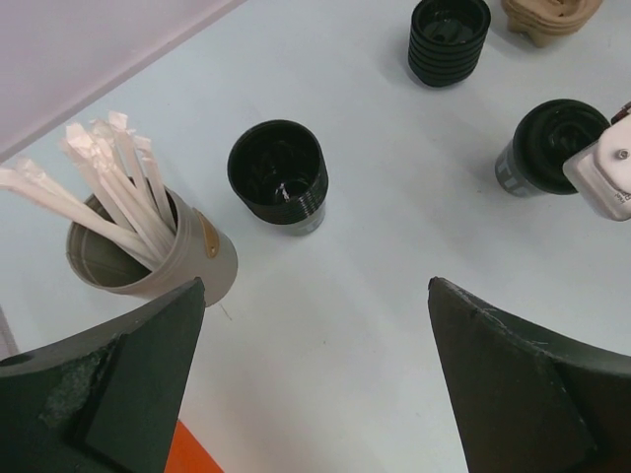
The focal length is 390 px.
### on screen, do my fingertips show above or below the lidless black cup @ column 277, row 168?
Below.

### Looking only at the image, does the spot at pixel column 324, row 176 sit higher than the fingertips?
Yes.

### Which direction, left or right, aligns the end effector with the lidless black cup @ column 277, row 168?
Left.

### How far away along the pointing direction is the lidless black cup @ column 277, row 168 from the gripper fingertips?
About 9.7 in.

